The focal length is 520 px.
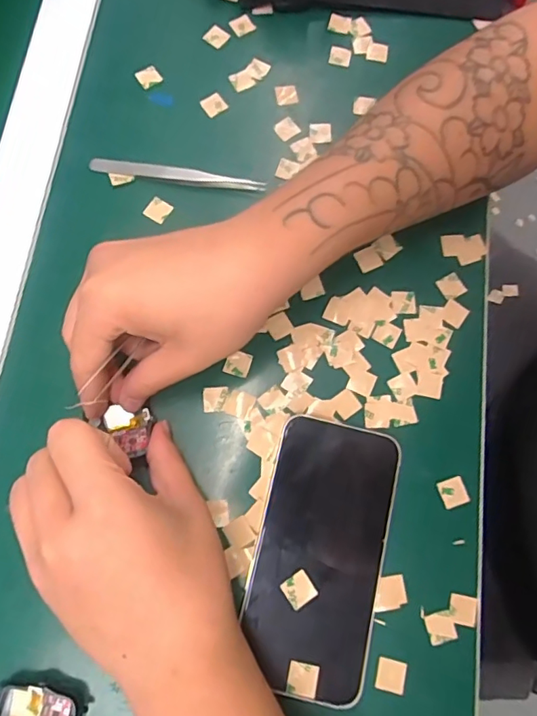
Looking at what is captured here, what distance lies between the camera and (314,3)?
0.390 m

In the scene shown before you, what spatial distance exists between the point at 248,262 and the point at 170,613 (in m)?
0.162

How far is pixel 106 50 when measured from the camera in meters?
0.380

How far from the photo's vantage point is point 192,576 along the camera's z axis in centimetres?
23.4

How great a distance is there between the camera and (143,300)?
0.792 ft

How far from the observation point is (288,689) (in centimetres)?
27.0

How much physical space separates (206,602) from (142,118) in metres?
0.315

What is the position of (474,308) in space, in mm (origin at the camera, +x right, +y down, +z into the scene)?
(134, -33, 340)

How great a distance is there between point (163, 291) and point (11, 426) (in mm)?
146

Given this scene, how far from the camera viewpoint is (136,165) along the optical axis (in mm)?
352

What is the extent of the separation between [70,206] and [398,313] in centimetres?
22.9

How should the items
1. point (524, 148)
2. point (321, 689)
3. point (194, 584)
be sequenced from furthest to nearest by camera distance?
point (524, 148)
point (321, 689)
point (194, 584)

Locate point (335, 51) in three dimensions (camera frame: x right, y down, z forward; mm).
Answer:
(50, -228, 387)

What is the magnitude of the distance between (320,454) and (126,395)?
11.6 centimetres

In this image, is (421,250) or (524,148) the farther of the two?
(421,250)

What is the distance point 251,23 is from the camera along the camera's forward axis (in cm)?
38.9

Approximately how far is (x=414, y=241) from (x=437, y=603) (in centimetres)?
22.5

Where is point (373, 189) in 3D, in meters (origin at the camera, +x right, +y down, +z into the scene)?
(0.055, -0.087, 0.269)

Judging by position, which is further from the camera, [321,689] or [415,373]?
[415,373]

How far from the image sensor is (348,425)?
31.4 cm

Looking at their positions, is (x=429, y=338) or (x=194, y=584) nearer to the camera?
(x=194, y=584)

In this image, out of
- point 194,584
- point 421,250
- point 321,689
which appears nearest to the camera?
point 194,584

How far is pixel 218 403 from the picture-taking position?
316 mm
